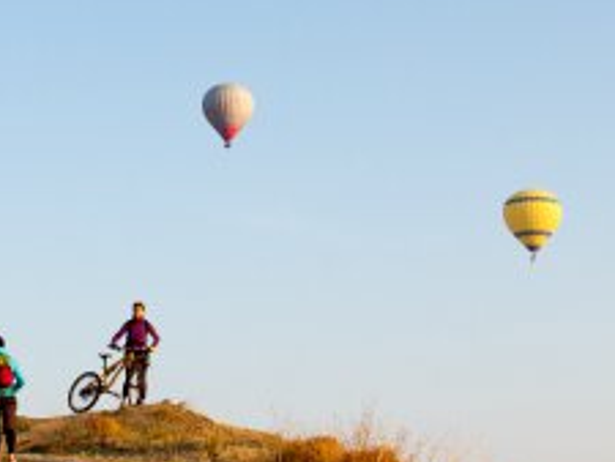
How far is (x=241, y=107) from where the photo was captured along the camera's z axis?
46.5 metres

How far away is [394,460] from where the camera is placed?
19.1 m

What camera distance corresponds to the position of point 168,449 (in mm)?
26706

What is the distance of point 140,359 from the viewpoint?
30.4 metres

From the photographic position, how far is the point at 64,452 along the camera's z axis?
27.6 meters

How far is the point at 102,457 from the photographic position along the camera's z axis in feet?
84.7

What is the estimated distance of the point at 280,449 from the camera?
20566 millimetres

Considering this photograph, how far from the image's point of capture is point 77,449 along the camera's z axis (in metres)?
27.8
